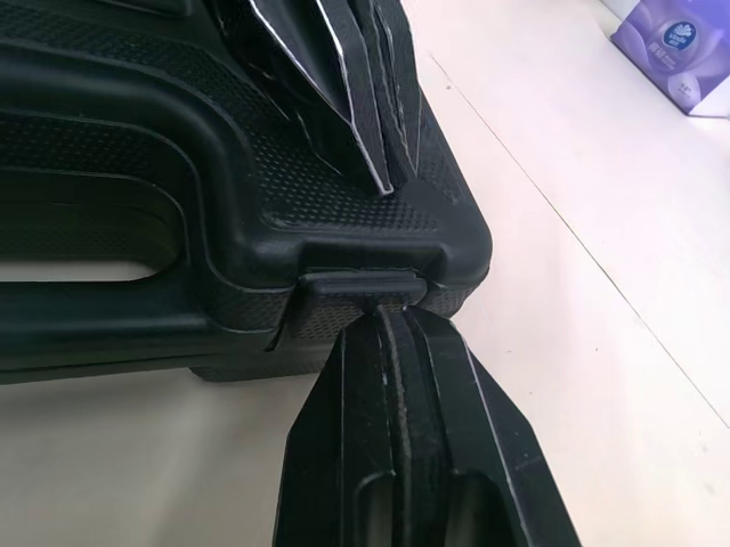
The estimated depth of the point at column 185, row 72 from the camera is 93 millimetres.
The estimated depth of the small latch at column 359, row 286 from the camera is 92 millimetres.
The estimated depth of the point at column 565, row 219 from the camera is 230 millimetres.
